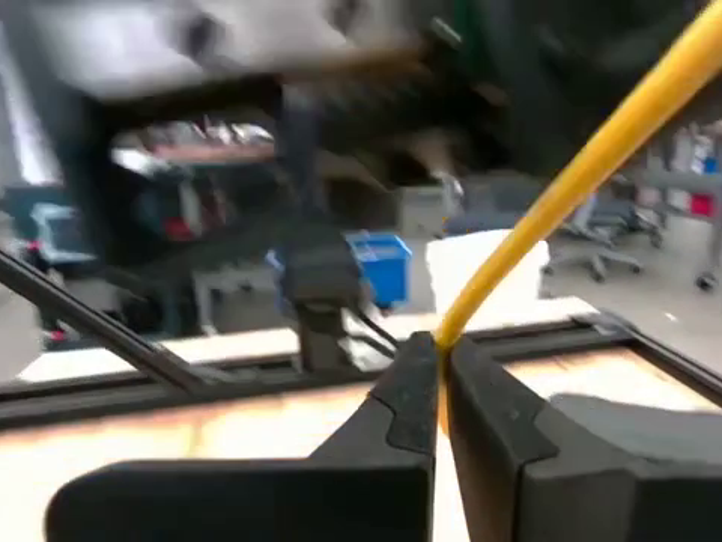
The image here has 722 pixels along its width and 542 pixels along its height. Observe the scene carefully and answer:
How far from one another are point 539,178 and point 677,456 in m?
0.333

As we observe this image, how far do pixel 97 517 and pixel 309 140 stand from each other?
5.9 cm

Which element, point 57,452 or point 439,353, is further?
point 57,452

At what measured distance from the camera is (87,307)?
18.60 inches

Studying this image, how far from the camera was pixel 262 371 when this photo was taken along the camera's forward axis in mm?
529

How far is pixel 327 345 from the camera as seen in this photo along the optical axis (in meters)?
0.521

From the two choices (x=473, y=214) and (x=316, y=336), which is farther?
(x=473, y=214)

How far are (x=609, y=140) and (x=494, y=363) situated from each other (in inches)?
1.76

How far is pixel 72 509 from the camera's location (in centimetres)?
3.7

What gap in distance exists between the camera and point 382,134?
0.272 ft

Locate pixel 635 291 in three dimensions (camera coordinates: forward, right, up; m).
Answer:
(2.921, 1.726, -0.127)

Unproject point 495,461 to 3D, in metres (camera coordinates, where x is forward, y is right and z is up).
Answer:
(0.067, 0.019, -0.027)

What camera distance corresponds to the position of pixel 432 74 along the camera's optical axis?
0.081 metres

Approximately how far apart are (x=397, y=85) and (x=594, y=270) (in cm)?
369.0

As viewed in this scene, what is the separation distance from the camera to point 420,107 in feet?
0.273

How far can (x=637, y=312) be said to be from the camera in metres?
2.602

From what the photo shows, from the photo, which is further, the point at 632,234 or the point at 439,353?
the point at 632,234

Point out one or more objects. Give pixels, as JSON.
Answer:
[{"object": "yellow cord", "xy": [573, 179]}]
